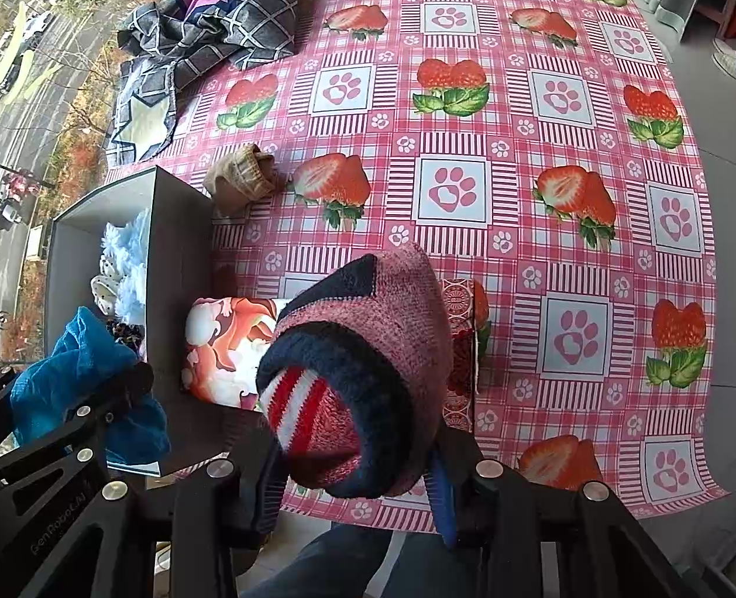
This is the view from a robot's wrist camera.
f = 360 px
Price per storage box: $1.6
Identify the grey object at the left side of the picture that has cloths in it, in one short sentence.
It is a grey storage box.
Tell me the distance between the camera and pixel (491, 435). (Unit: millimetres) Digits only.
284
Please tell me the depth of pixel (429, 397) as seen from the camera. (Unit: millimetres) Digits only.
82
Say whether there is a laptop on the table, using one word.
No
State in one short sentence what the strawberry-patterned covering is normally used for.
It is normally used to cover and protect a table.
At what distance from the camera does the pink knitted hat near (371, 370) appear (millimetres)? Digits only.
77
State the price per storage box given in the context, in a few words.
$1.6 per box
